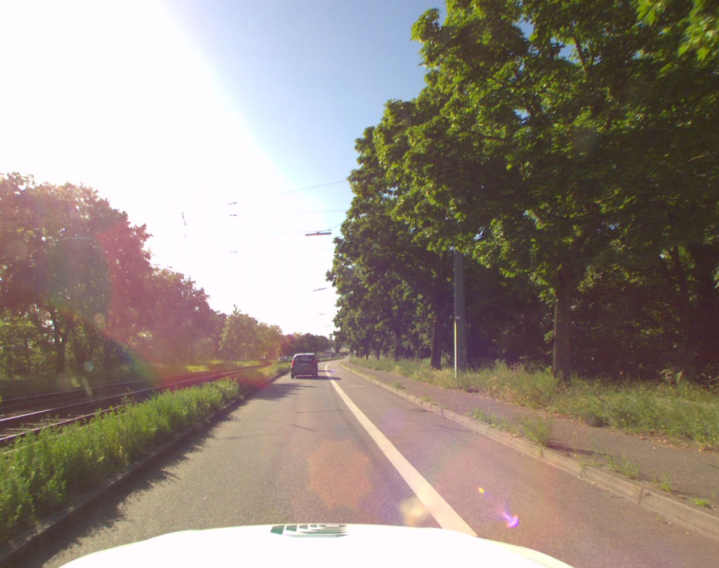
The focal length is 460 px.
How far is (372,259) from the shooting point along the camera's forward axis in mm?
22473

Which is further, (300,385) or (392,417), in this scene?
(300,385)

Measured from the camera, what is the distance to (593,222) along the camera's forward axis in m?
11.0

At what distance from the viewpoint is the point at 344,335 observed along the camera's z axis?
69.2m

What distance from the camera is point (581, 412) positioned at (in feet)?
29.9

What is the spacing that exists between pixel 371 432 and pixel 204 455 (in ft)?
11.0

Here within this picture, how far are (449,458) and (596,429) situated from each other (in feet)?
10.6

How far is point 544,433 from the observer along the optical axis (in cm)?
711

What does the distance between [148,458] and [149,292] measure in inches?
1321

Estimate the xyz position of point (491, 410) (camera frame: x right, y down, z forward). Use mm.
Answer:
(2990, 2896, 10835)

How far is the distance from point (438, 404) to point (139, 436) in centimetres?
827

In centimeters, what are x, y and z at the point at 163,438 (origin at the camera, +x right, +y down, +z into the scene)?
(-312, 240, 679)

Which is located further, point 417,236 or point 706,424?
point 417,236

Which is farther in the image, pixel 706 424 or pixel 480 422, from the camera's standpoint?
pixel 480 422

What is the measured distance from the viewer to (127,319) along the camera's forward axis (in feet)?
118

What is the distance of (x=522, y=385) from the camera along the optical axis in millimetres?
12609

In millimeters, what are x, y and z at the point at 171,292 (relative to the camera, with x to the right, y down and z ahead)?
(-22793, 902, 53792)

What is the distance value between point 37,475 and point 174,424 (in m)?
3.94

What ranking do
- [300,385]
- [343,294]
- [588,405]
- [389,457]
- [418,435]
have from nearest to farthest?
[389,457] → [418,435] → [588,405] → [300,385] → [343,294]

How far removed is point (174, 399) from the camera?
7.93 m

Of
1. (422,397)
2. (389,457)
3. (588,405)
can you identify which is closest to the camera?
(389,457)

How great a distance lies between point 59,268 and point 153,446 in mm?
27528

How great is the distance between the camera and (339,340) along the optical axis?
71.2 metres
